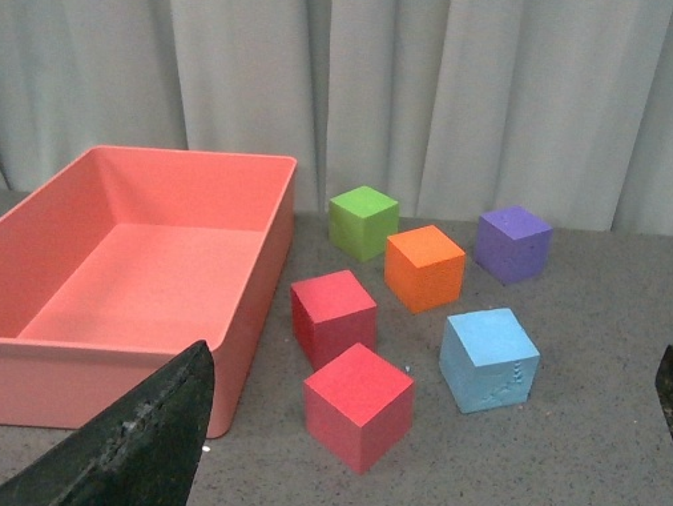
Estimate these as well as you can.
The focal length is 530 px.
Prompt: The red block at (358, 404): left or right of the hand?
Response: Left

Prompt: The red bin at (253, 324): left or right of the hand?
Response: Left

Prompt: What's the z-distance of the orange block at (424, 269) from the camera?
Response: 0.527 meters

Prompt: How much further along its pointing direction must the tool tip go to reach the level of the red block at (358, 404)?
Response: 0.198 meters

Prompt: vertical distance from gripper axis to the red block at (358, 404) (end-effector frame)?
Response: Down 0.206 meters

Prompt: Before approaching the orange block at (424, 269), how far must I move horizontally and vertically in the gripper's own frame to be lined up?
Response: Right 0.033 meters; down 0.201 meters

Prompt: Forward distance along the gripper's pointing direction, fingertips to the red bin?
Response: 0.300 meters

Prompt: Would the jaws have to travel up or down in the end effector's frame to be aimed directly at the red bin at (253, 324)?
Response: Down

